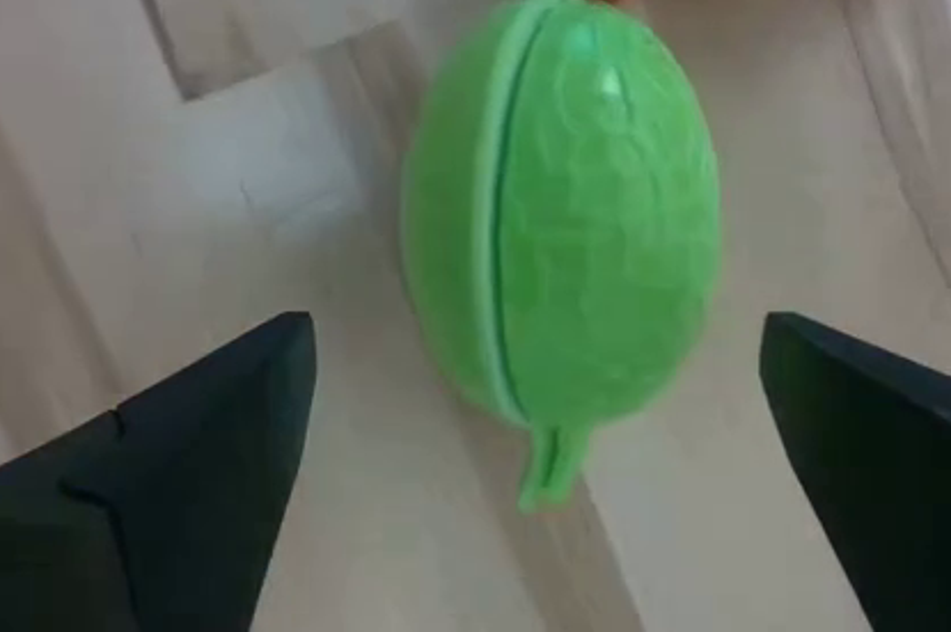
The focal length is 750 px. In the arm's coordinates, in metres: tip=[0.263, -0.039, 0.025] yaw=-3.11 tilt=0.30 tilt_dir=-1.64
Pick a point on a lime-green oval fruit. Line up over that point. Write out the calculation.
Lime-green oval fruit: at (562, 198)
Where the gripper would land: (561, 342)
Error right in the image ≈ 0.000 m
Error up in the image ≈ 0.021 m
Image right, in the arm's axes = (cos(yaw), sin(yaw)) = (cos(-3.11), sin(-3.11)) = (-1.000, -0.032)
Image up, in the arm's axes = (-sin(yaw), cos(yaw)) = (0.032, -1.000)
Move = error right × image right + error up × image up = 0.000 × (-1.000, -0.032) + 0.021 × (0.032, -1.000) = (0.001, -0.021) m
Target = tip + move = (0.263, -0.039) + (0.001, -0.021) = (0.264, -0.060) m
Length of the move = √(0.001² + (-0.021)²) = 0.021 m
Already lined up (within 0.02 m)? 0.021 ≥ 0.02, so no
